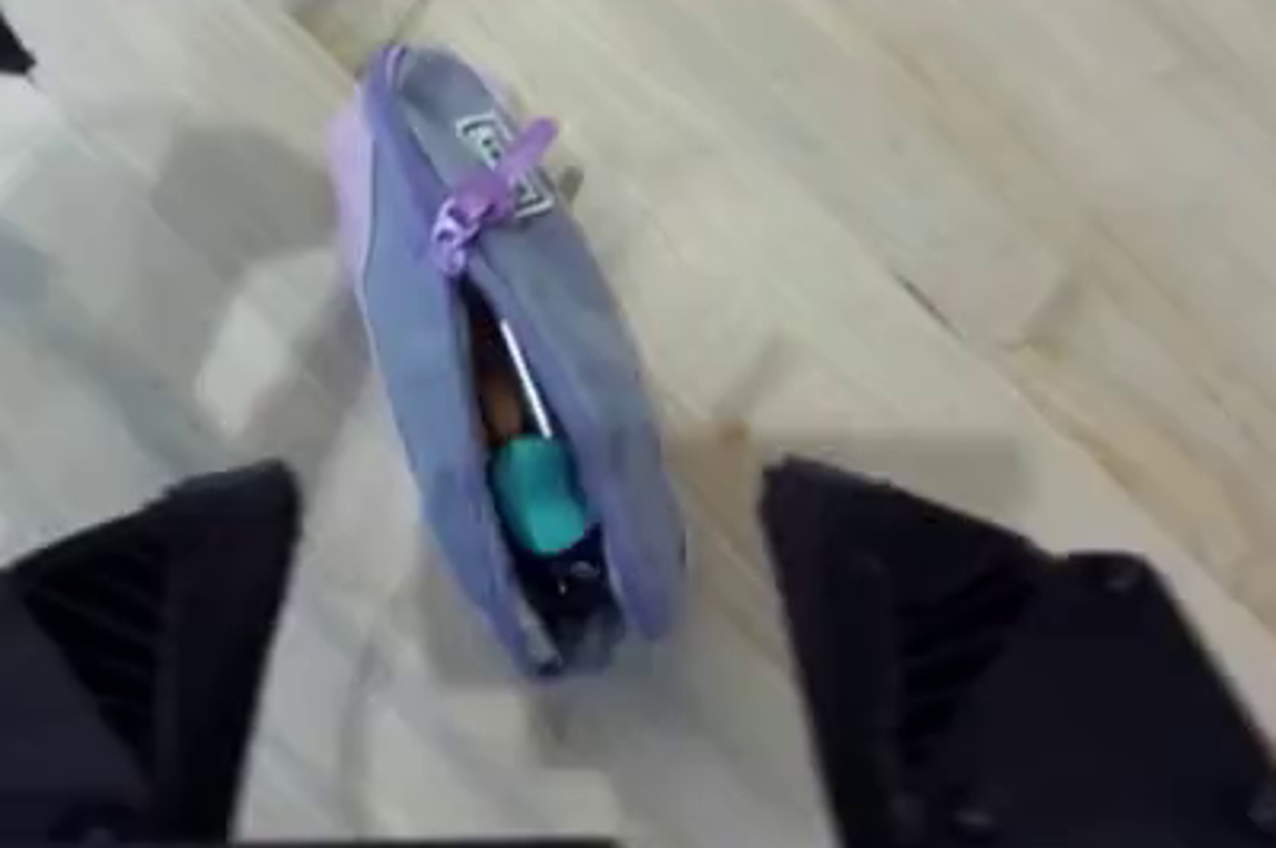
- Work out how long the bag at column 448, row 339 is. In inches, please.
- 8.8 in.
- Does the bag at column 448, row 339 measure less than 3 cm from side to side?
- No.
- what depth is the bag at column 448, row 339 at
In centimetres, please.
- 35.2 cm.
